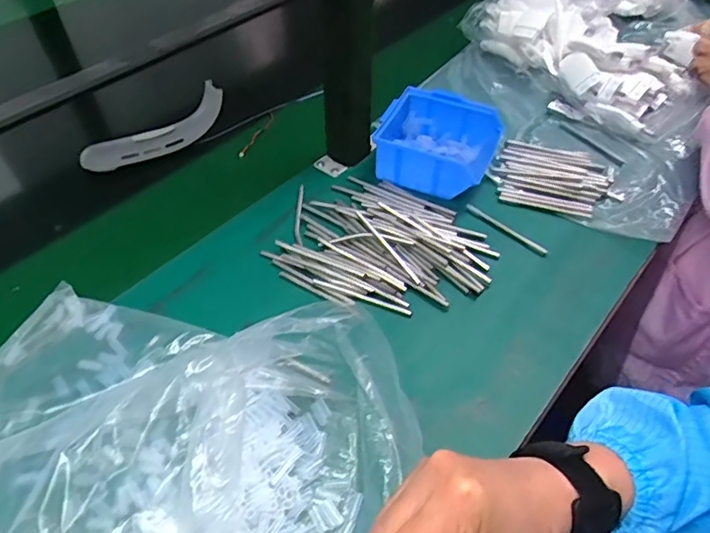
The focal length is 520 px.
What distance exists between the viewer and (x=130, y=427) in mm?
446

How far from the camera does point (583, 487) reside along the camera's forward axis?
300 millimetres

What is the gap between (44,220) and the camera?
122.9 centimetres

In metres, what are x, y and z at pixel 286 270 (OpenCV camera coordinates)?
(-0.074, 0.004, 0.559)

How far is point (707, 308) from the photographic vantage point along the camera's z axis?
2.295 ft

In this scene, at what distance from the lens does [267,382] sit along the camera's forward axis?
453mm

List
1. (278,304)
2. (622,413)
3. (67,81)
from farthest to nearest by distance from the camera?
(67,81), (278,304), (622,413)

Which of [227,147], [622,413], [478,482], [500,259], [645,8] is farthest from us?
[645,8]

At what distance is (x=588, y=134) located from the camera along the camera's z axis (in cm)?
71.5

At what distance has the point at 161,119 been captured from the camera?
150.6 centimetres

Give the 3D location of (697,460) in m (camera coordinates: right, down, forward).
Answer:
(0.213, 0.120, 0.324)

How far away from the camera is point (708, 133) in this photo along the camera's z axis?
656mm

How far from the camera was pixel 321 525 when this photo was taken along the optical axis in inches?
15.62

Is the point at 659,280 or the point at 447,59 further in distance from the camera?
the point at 447,59

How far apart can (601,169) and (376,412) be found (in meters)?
0.455

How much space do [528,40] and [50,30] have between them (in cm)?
105.5

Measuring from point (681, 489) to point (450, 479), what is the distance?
14.9 cm

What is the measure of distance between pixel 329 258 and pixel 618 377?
1.865 ft

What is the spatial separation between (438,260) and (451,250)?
2.1 centimetres

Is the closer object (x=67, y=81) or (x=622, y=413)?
(x=622, y=413)

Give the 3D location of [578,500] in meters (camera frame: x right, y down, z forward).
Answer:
(0.126, 0.132, 0.295)

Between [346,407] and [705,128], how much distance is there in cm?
57.6
